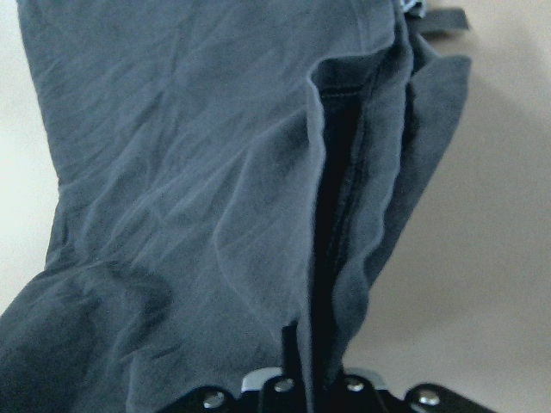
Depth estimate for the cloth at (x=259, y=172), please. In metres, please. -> 0.209 m
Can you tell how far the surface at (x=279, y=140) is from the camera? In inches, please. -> 8.3 in
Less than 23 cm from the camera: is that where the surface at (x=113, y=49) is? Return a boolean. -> false
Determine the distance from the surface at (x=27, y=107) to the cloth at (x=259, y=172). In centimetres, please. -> 33.9 cm
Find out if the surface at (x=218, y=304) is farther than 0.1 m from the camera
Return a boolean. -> true
